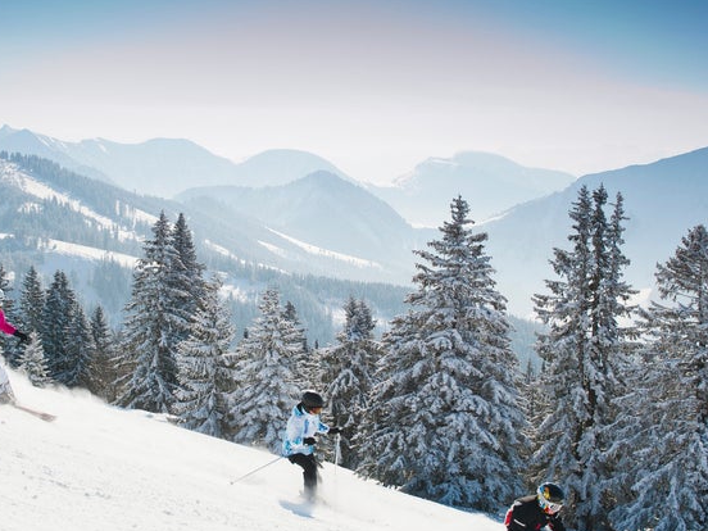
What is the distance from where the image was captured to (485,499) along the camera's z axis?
24333mm

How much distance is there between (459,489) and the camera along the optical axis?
79.4 ft

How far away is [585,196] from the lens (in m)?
29.3

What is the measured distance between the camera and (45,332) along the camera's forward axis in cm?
4705

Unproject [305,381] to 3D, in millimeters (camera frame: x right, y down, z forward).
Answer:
(-2796, 6499, 35908)

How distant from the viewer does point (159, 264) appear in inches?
1446

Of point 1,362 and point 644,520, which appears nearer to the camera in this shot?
point 1,362

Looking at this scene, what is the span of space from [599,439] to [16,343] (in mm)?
39224

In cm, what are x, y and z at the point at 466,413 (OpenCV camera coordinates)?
(402, 555, 2493)

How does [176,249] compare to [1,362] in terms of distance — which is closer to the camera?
[1,362]

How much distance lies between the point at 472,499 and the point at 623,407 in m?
7.59

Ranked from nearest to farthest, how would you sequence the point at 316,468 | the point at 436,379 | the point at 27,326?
the point at 316,468, the point at 436,379, the point at 27,326

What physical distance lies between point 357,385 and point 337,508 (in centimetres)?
2611

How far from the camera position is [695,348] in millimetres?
25236

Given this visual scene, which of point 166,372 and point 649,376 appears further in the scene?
point 166,372

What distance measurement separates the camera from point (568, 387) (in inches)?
1118

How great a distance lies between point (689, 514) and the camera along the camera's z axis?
78.8 ft

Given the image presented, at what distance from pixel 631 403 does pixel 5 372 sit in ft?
75.2

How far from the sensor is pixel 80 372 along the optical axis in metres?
45.5

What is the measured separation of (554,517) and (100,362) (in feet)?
151

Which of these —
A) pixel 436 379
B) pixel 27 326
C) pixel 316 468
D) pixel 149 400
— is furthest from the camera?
pixel 27 326

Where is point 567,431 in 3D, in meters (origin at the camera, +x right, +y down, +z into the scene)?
(8.53, 6.86, 28.14)

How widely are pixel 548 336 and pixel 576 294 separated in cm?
212
